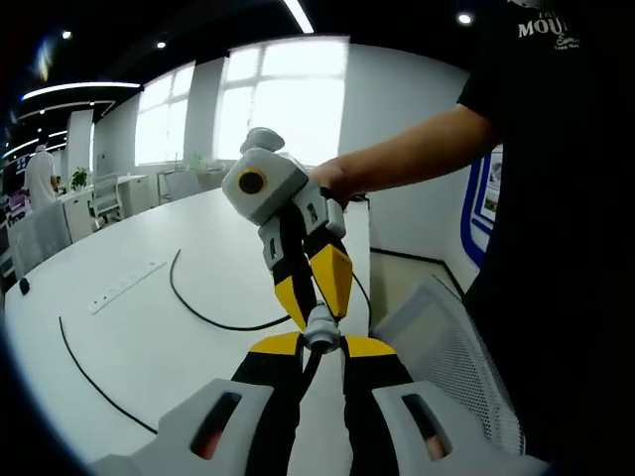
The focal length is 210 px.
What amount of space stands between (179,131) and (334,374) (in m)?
3.985

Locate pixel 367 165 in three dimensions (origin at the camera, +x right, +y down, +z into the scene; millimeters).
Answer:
(63, -103, 267)

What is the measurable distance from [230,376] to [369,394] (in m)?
0.295

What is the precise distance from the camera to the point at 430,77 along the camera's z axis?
1605mm

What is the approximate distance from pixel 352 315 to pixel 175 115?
4.124 meters

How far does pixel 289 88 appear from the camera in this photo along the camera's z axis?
207.9 cm

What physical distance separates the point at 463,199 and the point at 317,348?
2598mm

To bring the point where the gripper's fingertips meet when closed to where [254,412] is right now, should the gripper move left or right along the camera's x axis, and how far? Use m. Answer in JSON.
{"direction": "left", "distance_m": 0.024}

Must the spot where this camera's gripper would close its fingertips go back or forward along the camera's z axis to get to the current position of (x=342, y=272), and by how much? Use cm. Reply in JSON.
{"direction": "forward", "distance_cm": 2.7}

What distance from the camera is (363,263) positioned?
65.1cm

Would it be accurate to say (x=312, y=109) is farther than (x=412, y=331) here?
Yes

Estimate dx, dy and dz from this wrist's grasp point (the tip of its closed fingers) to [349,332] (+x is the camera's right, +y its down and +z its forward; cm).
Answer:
(5.1, 12.0, 26.1)

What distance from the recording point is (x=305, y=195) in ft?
0.628

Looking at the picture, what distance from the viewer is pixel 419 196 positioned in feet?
7.147

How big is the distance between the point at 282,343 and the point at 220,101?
11.017 feet

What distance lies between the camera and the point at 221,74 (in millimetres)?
2100

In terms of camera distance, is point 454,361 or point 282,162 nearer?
point 282,162

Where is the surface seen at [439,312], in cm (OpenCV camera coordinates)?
(17.6, 10.8, 26.6)

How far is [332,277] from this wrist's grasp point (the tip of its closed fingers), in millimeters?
41

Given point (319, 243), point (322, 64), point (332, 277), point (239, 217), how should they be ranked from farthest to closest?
point (322, 64), point (239, 217), point (319, 243), point (332, 277)

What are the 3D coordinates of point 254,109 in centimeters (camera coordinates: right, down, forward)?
(-88.2, -173.1, 227.1)

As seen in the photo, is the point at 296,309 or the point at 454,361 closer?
the point at 296,309

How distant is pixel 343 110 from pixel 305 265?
2382 mm

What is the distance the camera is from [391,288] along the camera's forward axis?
1.907m

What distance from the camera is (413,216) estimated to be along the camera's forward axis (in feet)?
7.494

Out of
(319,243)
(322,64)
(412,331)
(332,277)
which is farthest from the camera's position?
(322,64)

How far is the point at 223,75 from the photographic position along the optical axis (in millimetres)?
2120
